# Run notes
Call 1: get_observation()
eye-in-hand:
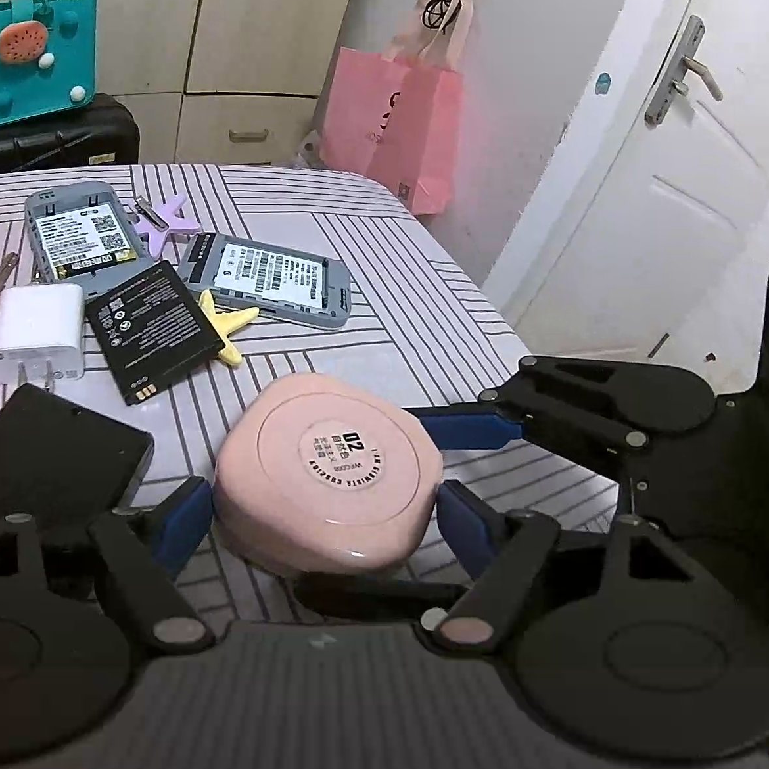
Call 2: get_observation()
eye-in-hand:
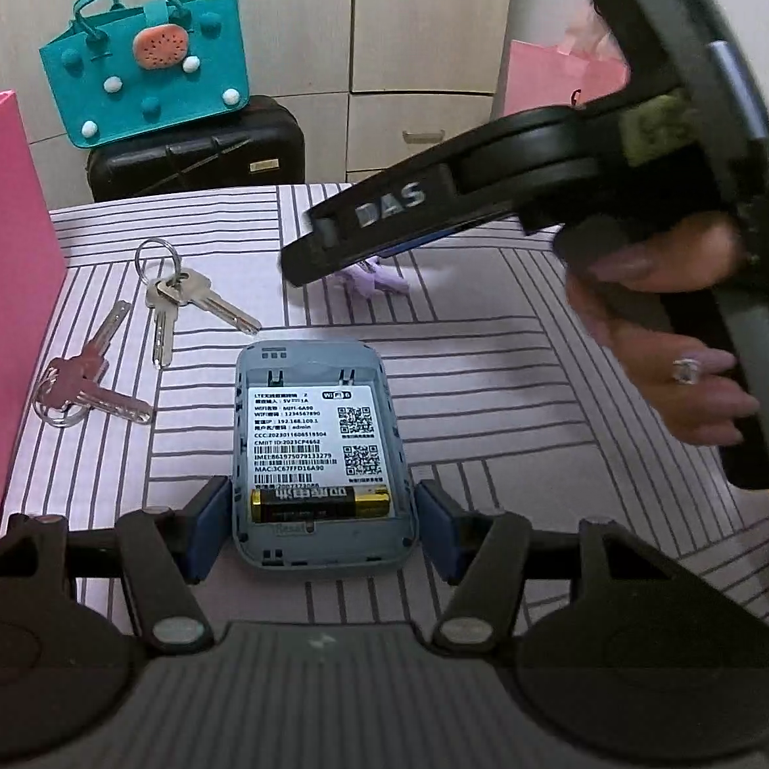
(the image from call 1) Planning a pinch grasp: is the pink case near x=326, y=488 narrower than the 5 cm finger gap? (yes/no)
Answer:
no
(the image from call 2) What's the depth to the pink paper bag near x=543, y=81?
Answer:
Seen from the camera, the pink paper bag near x=543, y=81 lies at a depth of 65.7 cm.
